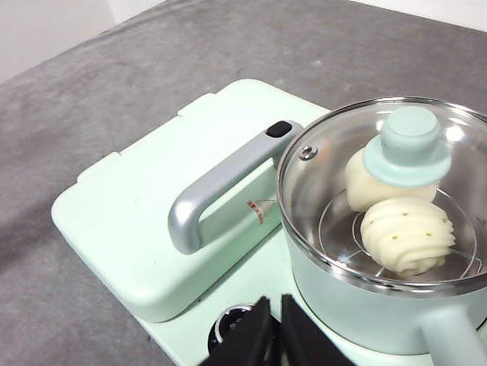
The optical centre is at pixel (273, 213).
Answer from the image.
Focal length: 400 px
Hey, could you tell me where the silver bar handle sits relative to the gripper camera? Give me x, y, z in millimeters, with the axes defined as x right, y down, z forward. (-40, -21, 290)
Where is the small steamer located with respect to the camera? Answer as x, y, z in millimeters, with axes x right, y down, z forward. (68, 51, 216)
